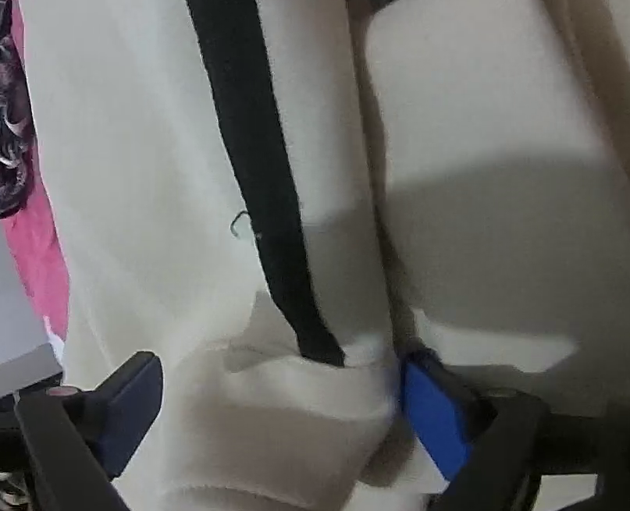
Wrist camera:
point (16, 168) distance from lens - 47.9 cm.
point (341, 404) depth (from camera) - 13.7 cm.
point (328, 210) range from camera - 11.9 cm.
